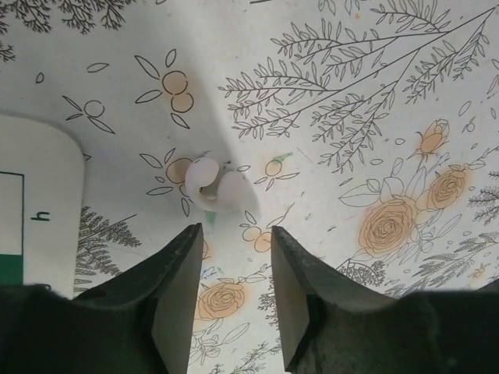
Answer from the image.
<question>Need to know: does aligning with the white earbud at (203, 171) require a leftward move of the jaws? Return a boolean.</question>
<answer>True</answer>
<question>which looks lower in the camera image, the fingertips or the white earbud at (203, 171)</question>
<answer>The fingertips.</answer>
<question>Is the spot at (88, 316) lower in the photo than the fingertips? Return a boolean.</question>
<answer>True.</answer>
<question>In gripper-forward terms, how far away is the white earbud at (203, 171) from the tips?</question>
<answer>~1.6 centimeters.</answer>
